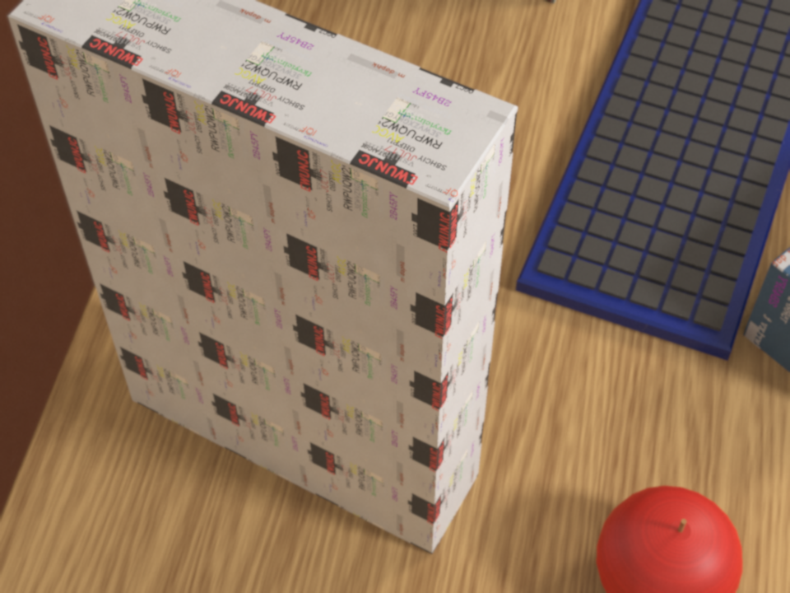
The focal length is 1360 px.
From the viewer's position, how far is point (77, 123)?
56.3 cm

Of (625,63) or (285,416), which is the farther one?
(625,63)

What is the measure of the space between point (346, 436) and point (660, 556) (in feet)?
0.528

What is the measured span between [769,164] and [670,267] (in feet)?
0.355

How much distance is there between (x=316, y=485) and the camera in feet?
2.396

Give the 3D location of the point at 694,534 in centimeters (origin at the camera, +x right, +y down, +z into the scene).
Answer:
(14.4, 11.5, 65.6)

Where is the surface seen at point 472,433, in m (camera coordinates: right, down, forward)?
(0.039, 0.069, 0.684)

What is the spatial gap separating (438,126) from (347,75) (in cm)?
4.2

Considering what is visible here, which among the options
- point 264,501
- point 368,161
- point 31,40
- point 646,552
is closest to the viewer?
point 368,161

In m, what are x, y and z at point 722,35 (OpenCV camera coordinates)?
(0.219, -0.174, 0.912)

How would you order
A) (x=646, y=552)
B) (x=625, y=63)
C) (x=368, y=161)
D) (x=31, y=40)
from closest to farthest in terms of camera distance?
1. (x=368, y=161)
2. (x=31, y=40)
3. (x=646, y=552)
4. (x=625, y=63)

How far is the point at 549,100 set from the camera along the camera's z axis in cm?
90.2

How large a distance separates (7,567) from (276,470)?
0.149 metres

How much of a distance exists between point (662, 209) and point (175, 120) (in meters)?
0.398

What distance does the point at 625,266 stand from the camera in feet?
2.643

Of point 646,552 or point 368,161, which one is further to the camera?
point 646,552

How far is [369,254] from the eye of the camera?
1.720ft

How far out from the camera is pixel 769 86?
0.886 meters

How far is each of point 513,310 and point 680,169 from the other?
0.144m

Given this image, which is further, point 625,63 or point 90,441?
point 625,63

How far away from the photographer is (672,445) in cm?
75.8

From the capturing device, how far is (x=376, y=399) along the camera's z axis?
616 millimetres

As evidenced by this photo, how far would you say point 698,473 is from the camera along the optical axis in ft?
2.455
